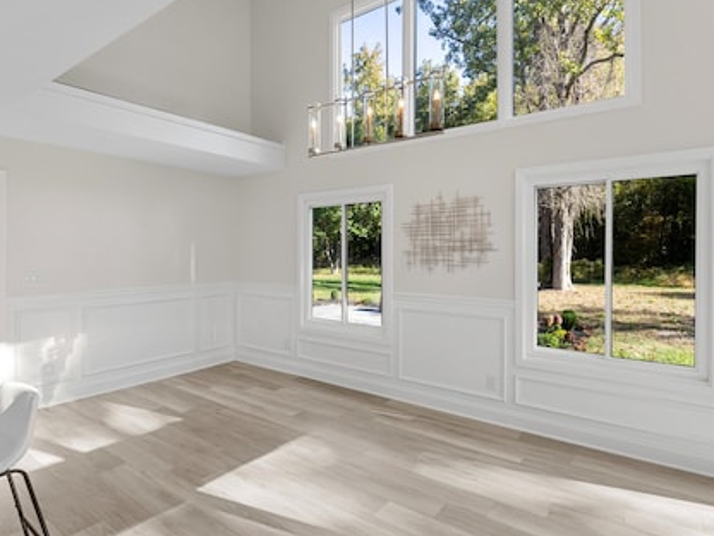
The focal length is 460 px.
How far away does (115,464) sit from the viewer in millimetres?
3064

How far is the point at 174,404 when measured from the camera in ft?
13.9

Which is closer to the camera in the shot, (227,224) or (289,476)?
(289,476)

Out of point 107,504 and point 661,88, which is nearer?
point 107,504

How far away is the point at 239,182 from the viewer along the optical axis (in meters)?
5.83

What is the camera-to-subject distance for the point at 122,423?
3.80 metres

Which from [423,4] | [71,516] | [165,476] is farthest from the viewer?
[423,4]

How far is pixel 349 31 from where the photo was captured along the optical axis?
490cm

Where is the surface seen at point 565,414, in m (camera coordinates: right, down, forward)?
(1.58, 1.11, 3.51)

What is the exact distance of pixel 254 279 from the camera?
5704 mm

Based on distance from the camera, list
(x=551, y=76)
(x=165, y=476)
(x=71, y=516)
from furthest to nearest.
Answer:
(x=551, y=76), (x=165, y=476), (x=71, y=516)

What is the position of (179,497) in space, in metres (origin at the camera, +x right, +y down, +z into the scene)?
(-1.03, 1.32, 2.66)

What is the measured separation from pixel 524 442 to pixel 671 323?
1.33 metres

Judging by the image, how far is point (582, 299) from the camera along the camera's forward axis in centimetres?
353

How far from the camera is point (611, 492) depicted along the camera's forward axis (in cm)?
276

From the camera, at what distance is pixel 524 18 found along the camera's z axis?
378 cm

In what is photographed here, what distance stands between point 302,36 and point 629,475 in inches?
201

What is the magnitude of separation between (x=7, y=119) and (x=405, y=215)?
332 cm

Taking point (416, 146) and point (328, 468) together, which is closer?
point (328, 468)

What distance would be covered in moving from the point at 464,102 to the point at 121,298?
3917 millimetres

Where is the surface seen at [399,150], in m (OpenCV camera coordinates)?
(0.40, -1.12, 4.35)

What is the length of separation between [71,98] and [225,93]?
2.34m

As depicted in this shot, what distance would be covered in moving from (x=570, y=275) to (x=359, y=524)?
2.38 meters
